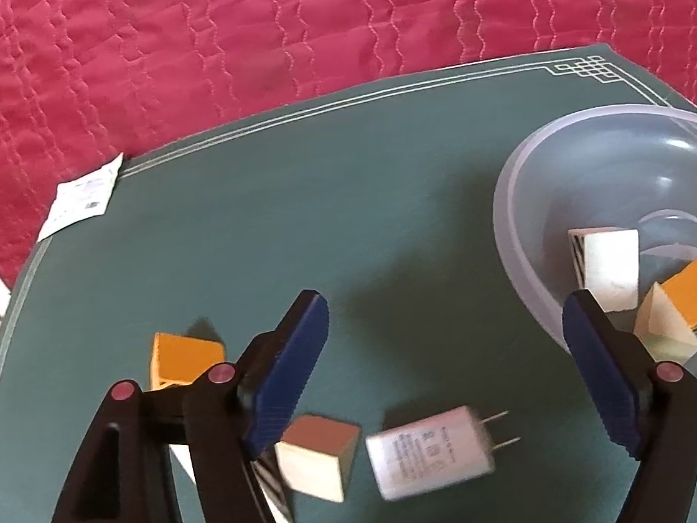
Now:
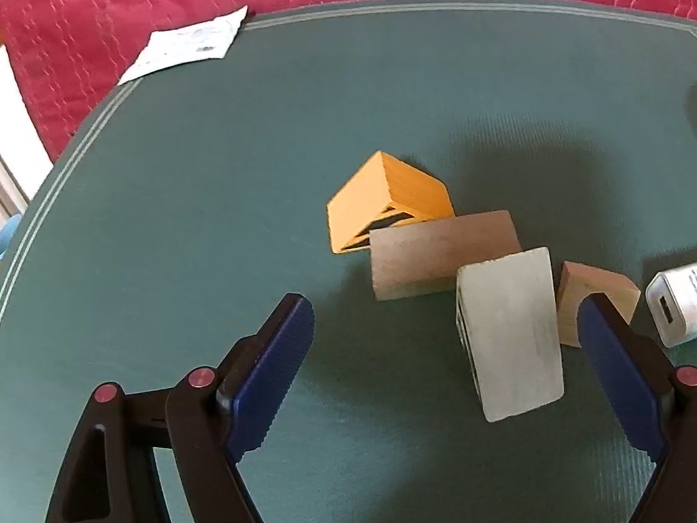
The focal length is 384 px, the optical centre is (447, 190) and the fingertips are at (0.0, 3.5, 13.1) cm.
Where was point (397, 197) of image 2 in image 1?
[163, 372]
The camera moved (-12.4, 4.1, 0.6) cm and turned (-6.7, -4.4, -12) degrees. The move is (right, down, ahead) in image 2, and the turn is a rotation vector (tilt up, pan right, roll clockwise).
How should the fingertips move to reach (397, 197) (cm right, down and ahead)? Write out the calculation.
Same point in image 1: (163, 372)
Lens distortion: too large to triangulate
Depth: about 15.0 cm
Right of the camera = (x - centre x) * depth / focal length = (397 - 447) * 15.0 / 384 = -2.0 cm
Down from the camera = (y - centre y) * depth / focal length = (197 - 190) * 15.0 / 384 = 0.3 cm
Offset = (right, down, depth) - fingertips = (-2.0, 0.3, 15.0) - (0.0, 3.5, 13.1) = (-2.0, -3.2, 1.9) cm
Between the fingers? no
